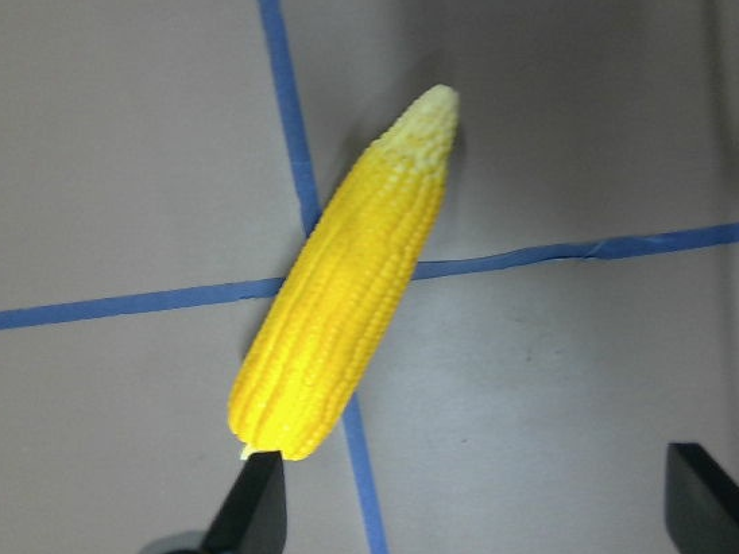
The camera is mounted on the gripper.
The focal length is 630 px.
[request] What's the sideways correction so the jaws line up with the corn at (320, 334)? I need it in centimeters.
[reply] I'd say 5.7 cm to the left.
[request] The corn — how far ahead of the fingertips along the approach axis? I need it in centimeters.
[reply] The corn: 10.9 cm.
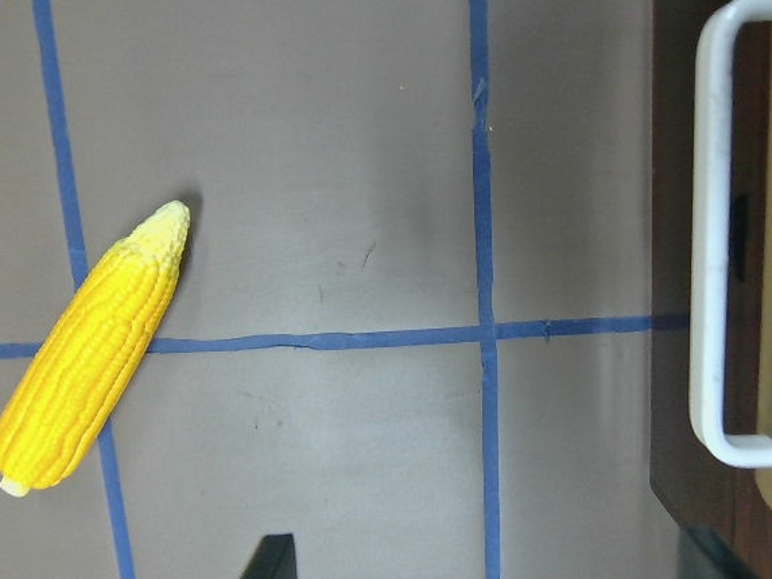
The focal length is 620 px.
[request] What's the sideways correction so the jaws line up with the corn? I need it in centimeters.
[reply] I'd say 21.1 cm to the left.
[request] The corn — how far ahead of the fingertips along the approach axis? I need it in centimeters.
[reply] The corn: 17.9 cm.
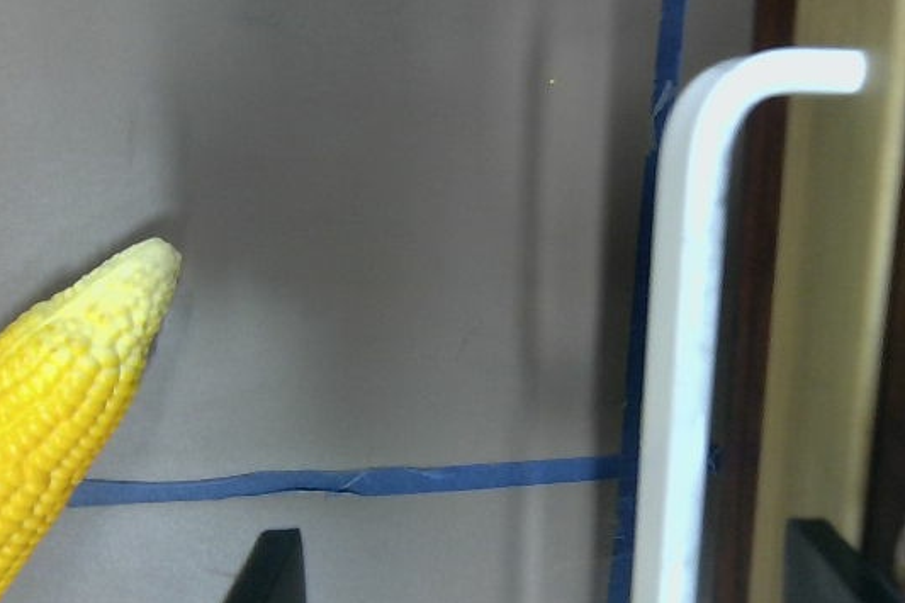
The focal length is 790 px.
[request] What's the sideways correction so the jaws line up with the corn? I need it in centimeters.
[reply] I'd say 13.5 cm to the left.
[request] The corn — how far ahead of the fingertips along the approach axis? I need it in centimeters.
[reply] The corn: 5.4 cm.
